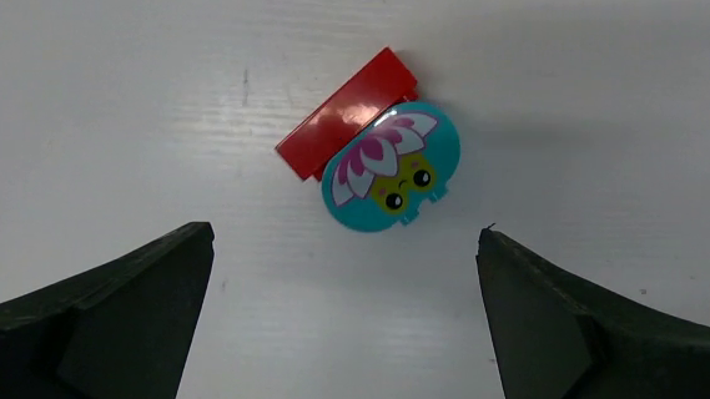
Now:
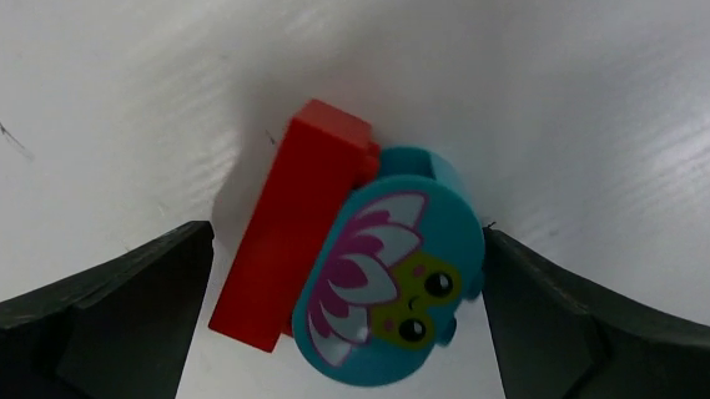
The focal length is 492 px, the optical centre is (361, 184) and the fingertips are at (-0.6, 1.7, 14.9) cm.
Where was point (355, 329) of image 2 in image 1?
[361, 186]
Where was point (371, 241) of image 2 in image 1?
[396, 134]
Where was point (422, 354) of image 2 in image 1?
[391, 219]
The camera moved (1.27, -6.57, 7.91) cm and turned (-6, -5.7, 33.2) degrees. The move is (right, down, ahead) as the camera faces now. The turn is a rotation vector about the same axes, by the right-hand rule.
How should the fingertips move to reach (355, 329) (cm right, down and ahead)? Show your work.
Same point in image 1: (361, 186)
Lens distortion: small
Without the rotation = (361, 186) rotated by (6, 5.7, -33.2) degrees = (394, 123)
Shift in y = 123 - 329 = -206 px
Pixels from centre = 123 - 184 = -61 px
Depth = (focal length × move down - pixels from centre × move ahead) / shift = (492 × (-6.57) - (-61) × 7.91) / (-206) = (-3232.44 - (-482.51)) / (-206) = -2749.93 / (-206) = 13.3 cm
Right of the camera = (x - centre x) × depth / focal length = (355 - 361) × 13.3 / 492 = -0.2 cm
Down from the camera = (y - centre y) × depth / focal length = (329 - 184) × 13.3 / 492 = 3.9 cm
Offset = (right, down, depth) - fingertips = (-0.2, 3.9, 13.3) - (-0.6, 1.7, 14.9) = (0.4, 2.2, -1.6) cm
Would closing now pinch that exact spot? maybe
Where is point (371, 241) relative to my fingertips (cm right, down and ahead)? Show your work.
Same point in image 1: (396, 134)
Lens distortion: small
Without the rotation = (396, 134) rotated by (6, 5.7, -33.2) degrees = (395, 58)
Shift in y = 58 - 241 = -183 px
Pixels from centre = 58 - 184 = -126 px
Depth = (focal length × move down - pixels from centre × move ahead) / shift = (492 × (-6.57) - (-126) × 7.91) / (-183) = (-3232.44 - (-996.66)) / (-183) = -2235.78 / (-183) = 12.2 cm
Right of the camera = (x - centre x) × depth / focal length = (371 - 361) × 12.2 / 492 = 0.2 cm
Down from the camera = (y - centre y) × depth / focal length = (241 - 184) × 12.2 / 492 = 1.4 cm
Offset = (right, down, depth) - fingertips = (0.2, 1.4, 12.2) - (-0.6, 1.7, 14.9) = (0.8, -0.3, -2.7) cm
Would closing now pinch that exact spot? no
